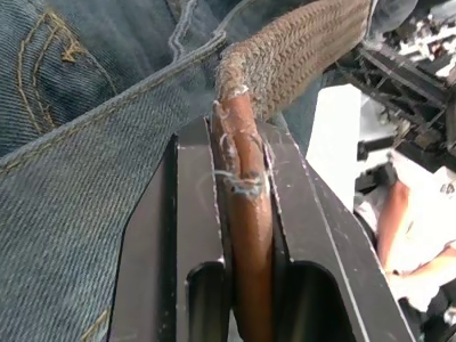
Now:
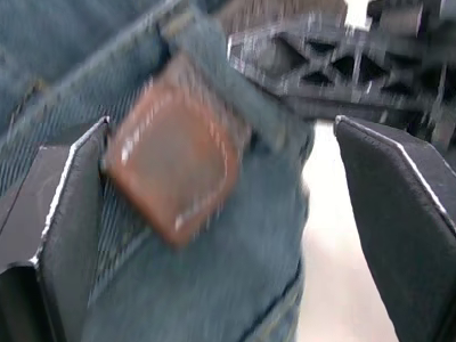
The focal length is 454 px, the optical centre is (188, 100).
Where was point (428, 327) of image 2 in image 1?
on the gripper
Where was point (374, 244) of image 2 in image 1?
on the gripper
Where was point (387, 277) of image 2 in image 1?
on the gripper
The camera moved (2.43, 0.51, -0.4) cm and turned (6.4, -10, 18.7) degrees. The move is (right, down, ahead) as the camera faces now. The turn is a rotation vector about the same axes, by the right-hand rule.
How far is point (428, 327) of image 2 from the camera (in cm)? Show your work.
In image 1: it moves with the camera, so can't triangulate
Depth: about 6.6 cm
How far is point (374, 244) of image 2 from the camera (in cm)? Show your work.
In image 1: it moves with the camera, so can't triangulate
Depth: about 8.2 cm
